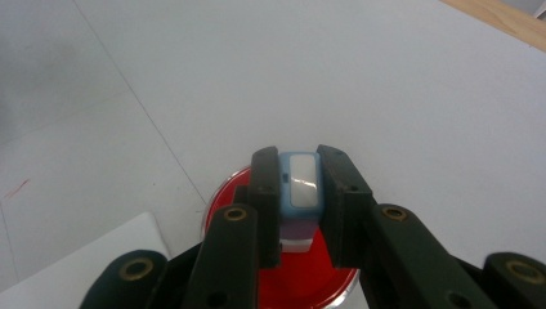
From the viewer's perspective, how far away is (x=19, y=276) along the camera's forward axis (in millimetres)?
135

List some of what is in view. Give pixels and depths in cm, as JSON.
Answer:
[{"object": "light blue stamp", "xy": [301, 187], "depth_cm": 8.9}]

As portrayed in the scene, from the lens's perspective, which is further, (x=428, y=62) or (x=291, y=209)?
(x=428, y=62)

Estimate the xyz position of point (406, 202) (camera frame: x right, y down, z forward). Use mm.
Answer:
(77, 28, 160)

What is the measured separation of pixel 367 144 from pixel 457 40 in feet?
0.50

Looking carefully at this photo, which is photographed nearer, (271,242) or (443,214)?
(271,242)

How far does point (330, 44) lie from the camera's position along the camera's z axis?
0.24 m

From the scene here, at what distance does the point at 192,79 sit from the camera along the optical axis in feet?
0.69

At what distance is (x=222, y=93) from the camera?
0.20 metres

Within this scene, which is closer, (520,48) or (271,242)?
(271,242)

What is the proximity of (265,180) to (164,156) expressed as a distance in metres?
0.11

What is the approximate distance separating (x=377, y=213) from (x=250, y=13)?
0.799ft

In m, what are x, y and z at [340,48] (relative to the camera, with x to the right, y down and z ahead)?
(0.057, -0.089, 0.235)

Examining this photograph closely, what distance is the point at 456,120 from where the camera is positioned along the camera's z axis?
7.64 inches

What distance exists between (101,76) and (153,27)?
0.222 ft

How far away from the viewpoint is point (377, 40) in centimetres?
24.1

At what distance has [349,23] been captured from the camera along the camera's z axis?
0.833 ft

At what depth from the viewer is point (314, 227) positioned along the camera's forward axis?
0.09 metres
